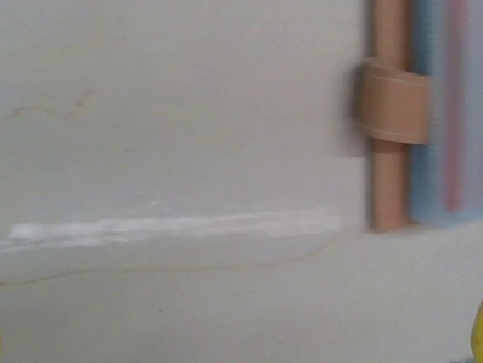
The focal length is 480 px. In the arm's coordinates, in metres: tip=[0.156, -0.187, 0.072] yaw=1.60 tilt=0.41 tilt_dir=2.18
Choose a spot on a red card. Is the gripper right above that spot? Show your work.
Red card: at (454, 72)
Where the gripper would land: (168, 217)
Gap right in the image ≈ 0.091 m
Gap up in the image ≈ 0.042 m
Image right, in the arm's axes = (cos(yaw), sin(yaw)) = (cos(1.60), sin(1.60)) = (-0.029, 1.000)
Image up, in the arm's axes = (-sin(yaw), cos(yaw)) = (-1.000, -0.029)
Move = gap right * image right + gap up * image up = 0.091 * (-0.029, 1.000) + 0.042 * (-1.000, -0.029) = (-0.045, 0.090) m
Target = tip + move = (0.156, -0.187) + (-0.045, 0.090) = (0.111, -0.097) m
Distance to move = sqrt((-0.045)^2 + 0.090^2) = 0.101 m
Lined up (within 0.02 m)? 0.101 >= 0.02, so no
